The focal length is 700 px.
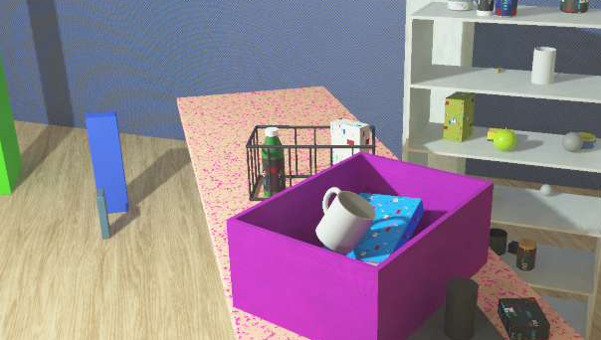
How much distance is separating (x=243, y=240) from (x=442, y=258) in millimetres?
336

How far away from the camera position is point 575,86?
220.6cm

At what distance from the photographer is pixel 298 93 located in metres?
2.534

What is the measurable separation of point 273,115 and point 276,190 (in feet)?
2.186

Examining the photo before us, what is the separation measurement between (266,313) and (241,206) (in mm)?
484

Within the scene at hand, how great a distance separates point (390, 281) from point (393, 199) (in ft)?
1.114

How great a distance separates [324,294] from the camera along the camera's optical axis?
1.078 m

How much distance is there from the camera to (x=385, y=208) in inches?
52.43

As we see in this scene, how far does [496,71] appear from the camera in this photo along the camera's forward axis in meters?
2.426

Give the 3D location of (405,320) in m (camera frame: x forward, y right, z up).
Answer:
(1.103, 0.167, -0.241)

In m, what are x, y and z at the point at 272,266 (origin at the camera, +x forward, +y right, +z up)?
(1.135, -0.046, -0.157)

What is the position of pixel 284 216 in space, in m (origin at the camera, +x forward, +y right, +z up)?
(1.279, -0.030, -0.085)

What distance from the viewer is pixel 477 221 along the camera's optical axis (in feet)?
4.125

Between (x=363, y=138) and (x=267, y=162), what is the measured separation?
232 mm

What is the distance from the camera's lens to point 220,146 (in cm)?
202.5

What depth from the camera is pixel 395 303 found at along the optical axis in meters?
1.061

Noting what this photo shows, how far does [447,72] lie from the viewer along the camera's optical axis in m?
2.428
